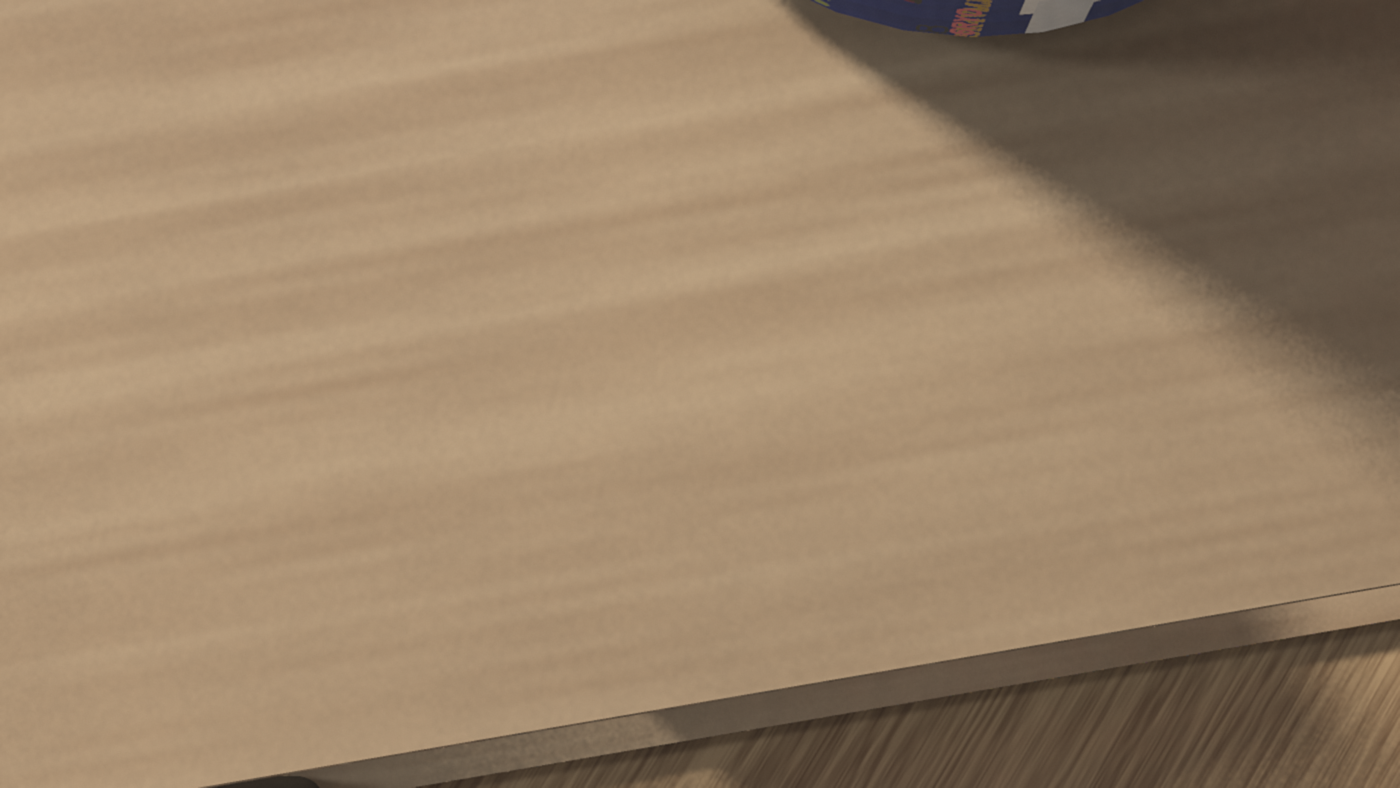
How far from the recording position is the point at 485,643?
19.5cm

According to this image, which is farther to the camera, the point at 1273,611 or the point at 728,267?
the point at 1273,611

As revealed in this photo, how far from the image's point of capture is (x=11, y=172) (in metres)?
0.202

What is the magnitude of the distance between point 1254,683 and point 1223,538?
0.785ft

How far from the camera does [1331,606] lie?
0.422m

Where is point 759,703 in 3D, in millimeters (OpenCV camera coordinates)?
(11, 57, 419)

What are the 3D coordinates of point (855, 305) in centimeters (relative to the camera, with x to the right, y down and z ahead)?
(1.4, -0.8, 20.0)

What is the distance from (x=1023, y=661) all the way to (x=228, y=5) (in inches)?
9.96

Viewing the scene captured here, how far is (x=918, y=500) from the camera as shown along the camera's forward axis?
197 mm

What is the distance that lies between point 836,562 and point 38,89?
3.25 inches

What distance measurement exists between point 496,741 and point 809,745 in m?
0.058

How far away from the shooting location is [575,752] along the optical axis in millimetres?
418

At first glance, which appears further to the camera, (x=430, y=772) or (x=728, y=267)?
(x=430, y=772)

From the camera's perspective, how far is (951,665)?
0.420 m

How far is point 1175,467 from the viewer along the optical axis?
198mm

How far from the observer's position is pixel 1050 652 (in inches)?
16.56

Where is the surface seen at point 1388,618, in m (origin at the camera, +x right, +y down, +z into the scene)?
(0.127, 0.042, 0.422)

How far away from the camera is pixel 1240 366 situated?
0.199 m

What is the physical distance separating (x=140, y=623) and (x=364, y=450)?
0.024 metres

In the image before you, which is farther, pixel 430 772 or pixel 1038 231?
pixel 430 772
